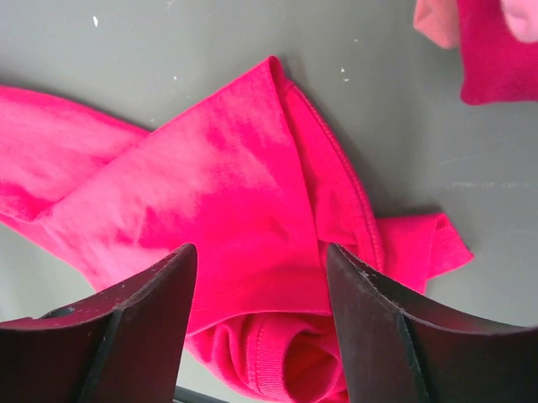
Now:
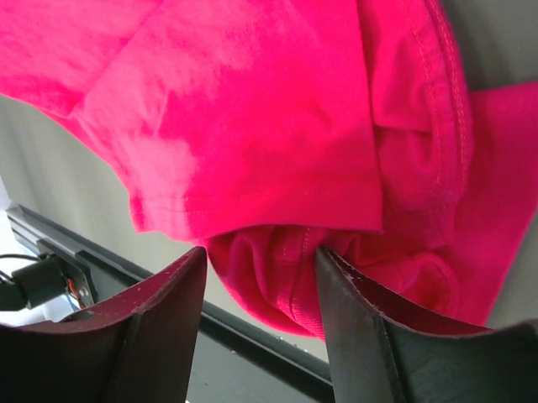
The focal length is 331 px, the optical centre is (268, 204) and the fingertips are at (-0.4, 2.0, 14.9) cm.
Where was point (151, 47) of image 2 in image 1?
[131, 172]
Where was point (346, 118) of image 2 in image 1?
[299, 235]
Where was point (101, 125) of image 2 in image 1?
[70, 231]
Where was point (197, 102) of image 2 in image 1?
[174, 217]
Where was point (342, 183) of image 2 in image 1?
[299, 280]
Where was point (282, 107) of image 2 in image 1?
[250, 225]
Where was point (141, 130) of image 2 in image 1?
[117, 238]
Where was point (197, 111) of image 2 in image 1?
[175, 225]
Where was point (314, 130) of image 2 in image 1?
[276, 243]
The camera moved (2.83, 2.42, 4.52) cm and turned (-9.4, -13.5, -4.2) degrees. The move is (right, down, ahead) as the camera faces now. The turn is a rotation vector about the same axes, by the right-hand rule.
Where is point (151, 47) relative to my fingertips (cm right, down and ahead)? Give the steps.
In image 1: (131, 172)
Lens distortion: small
Corrected for the turn = (131, 172) rotated by (9.4, 13.5, 4.2) degrees = (217, 113)
Shift in x = 217 - 151 = 66 px
Pixels from centre = 217 - 268 = -51 px
Depth = (focal length * move right - pixels from centre * move ahead) / shift = (331 * 2.83 - (-51) * 4.52) / 66 = (936.73 - (-230.52)) / 66 = 1167.25 / 66 = 17.7 cm
Right of the camera ~ -6.4 cm
Down from the camera ~ -8.5 cm
From the fingertips = (right, down, depth) - fingertips = (-6.4, -8.5, 17.7) - (-0.4, 2.0, 14.9) = (-6.0, -10.5, 2.8) cm
Is that point where the fingertips would close? no
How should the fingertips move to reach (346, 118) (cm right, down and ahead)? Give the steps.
In image 1: (299, 235)
Lens distortion: small
Corrected for the turn = (299, 235) rotated by (9.4, 13.5, 4.2) degrees = (380, 186)
Shift in y = 186 - 118 = 68 px
Pixels from centre = 186 - 204 = -18 px
Depth = (focal length * move down - pixels from centre * move ahead) / shift = (331 * 2.42 - (-18) * 4.52) / 68 = (801.02 - (-81.36)) / 68 = 882.38 / 68 = 13.0 cm
Right of the camera = (x - centre x) * depth / focal length = (346 - 268) * 13.0 / 331 = 3.1 cm
Down from the camera = (y - centre y) * depth / focal length = (118 - 204) * 13.0 / 331 = -3.4 cm
From the fingertips = (right, down, depth) - fingertips = (3.1, -3.4, 13.0) - (-0.4, 2.0, 14.9) = (3.5, -5.4, -1.9) cm
Is that point where the fingertips would close? no
